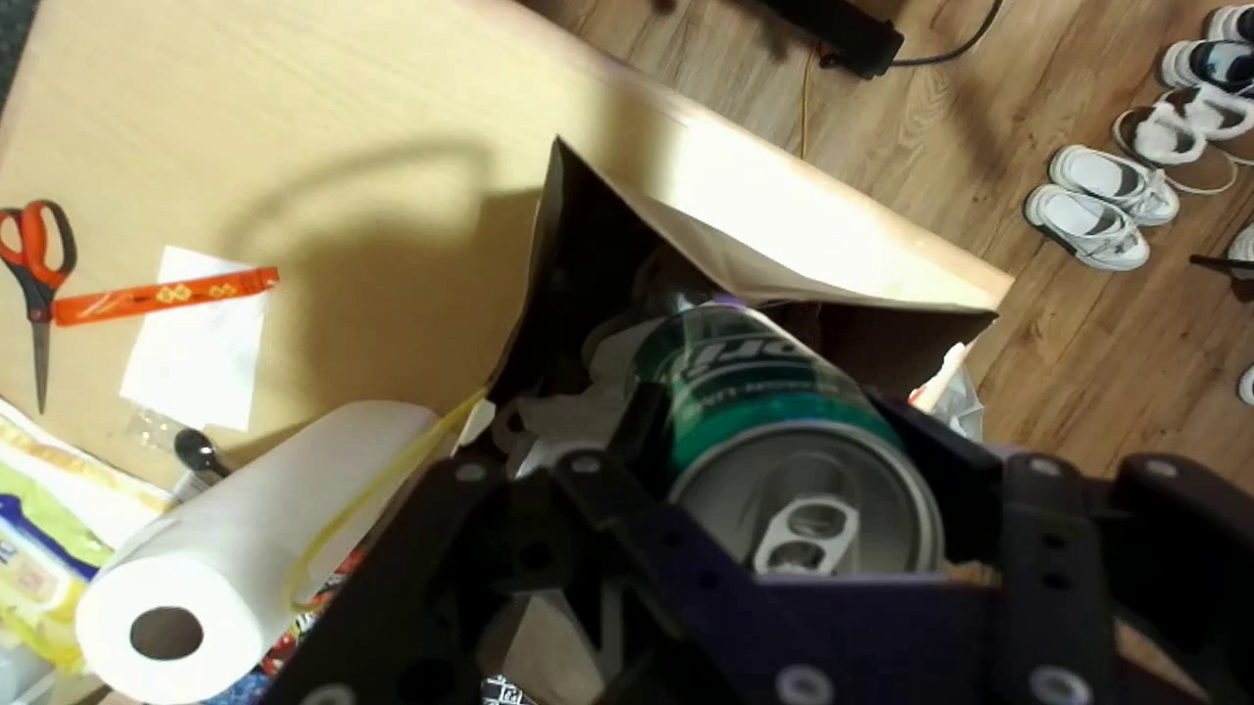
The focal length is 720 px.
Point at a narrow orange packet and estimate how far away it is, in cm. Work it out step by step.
Location: (128, 302)
Endpoints: (53, 314), (278, 279)
Size in the image = sqrt((278 - 53)^2 + (314 - 279)^2) = 228 px
True size: about 21.7 cm
Depth = focal length * true size / size in the image = 720 * 21.7 / 228 = 68.5 cm
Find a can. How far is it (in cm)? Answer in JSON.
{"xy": [795, 478], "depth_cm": 13.3}
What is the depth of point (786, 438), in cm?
13.0
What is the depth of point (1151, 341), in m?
1.49
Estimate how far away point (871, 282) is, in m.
0.68
